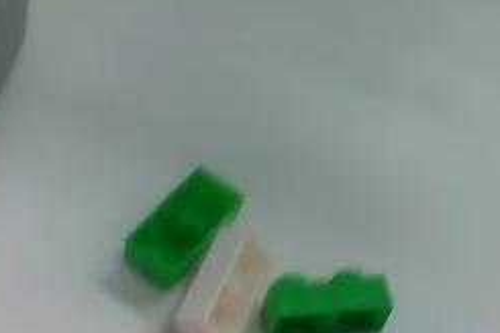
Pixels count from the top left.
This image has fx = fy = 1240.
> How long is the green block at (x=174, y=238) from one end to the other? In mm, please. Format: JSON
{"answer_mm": 34}
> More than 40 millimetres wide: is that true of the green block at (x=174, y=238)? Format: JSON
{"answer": false}
